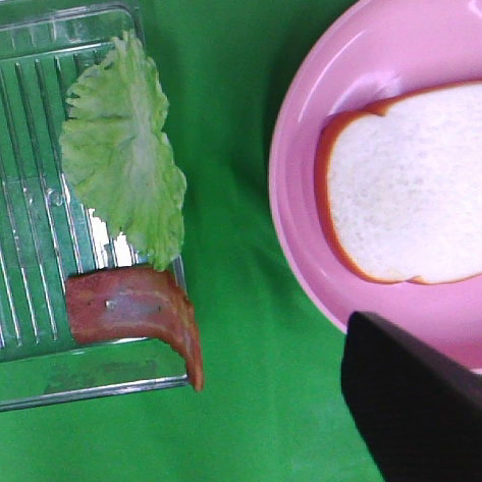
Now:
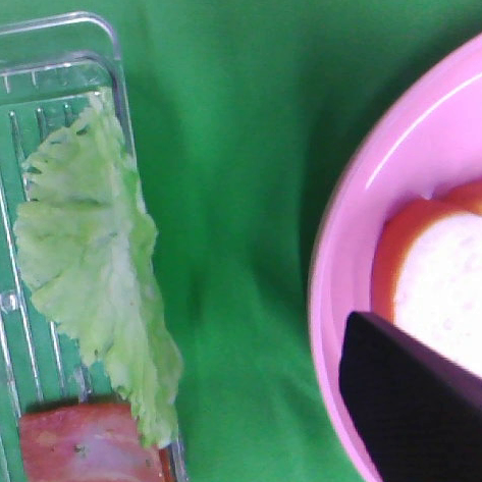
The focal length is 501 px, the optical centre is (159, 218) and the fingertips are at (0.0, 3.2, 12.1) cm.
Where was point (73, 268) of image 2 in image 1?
[103, 167]
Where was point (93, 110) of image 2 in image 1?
[116, 51]
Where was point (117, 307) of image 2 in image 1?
[136, 190]
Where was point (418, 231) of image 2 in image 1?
[341, 129]
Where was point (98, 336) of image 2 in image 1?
[122, 216]
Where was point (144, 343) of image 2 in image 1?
[157, 210]
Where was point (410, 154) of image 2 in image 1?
[332, 83]
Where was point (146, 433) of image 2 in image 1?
[160, 263]
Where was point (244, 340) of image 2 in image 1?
[226, 220]
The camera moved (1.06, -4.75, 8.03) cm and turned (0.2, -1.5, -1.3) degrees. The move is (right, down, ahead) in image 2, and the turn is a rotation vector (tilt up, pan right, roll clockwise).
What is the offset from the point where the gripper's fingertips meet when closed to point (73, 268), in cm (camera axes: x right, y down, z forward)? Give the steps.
In image 1: (103, 167)
Lens distortion: small
With the camera's turn undone = (103, 167) rotated by (-0.2, 1.5, 1.3) degrees = (117, 168)
Disparity in y = 168 − 268 = -100 px
Pixels from centre = 168 − 218 = -50 px
Depth = (focal length × move down − pixels from centre × move ahead) ÷ disparity = (501 × (-4.75) − (-50) × 8.03) ÷ (-100) = (-2379.75 − (-401.5)) ÷ (-100) = -1978.25 ÷ (-100) = 19.8 cm
Right of the camera = (x − centre x) × depth ÷ focal length = (73 − 159) × 19.8 ÷ 501 = -3.4 cm
Down from the camera = (y − centre y) × depth ÷ focal length = (268 − 218) × 19.8 ÷ 501 = 2.0 cm
Offset = (right, down, depth) − fingertips = (-3.4, 2.0, 19.8) − (0.0, 3.2, 12.1) = (-3.4, -1.2, 7.7) cm
If I closed now, would that point be between the fingertips? no
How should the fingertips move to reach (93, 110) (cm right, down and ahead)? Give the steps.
In image 1: (116, 51)
Lens distortion: small
With the camera's turn undone = (116, 51) rotated by (-0.2, 1.5, 1.3) degrees = (133, 52)
Disparity in y = 52 − 110 = -58 px
Pixels from centre = 52 − 218 = -166 px
Depth = (focal length × move down − pixels from centre × move ahead) ÷ disparity = (501 × (-4.75) − (-166) × 8.03) ÷ (-58) = (-2379.75 − (-1332.98)) ÷ (-58) = -1046.77 ÷ (-58) = 18.0 cm
Right of the camera = (x − centre x) × depth ÷ focal length = (93 − 159) × 18.0 ÷ 501 = -2.4 cm
Down from the camera = (y − centre y) × depth ÷ focal length = (110 − 218) × 18.0 ÷ 501 = -3.9 cm
Offset = (right, down, depth) − fingertips = (-2.4, -3.9, 18.0) − (0.0, 3.2, 12.1) = (-2.4, -7.1, 5.9) cm
If I closed now, would that point be between the fingertips? no
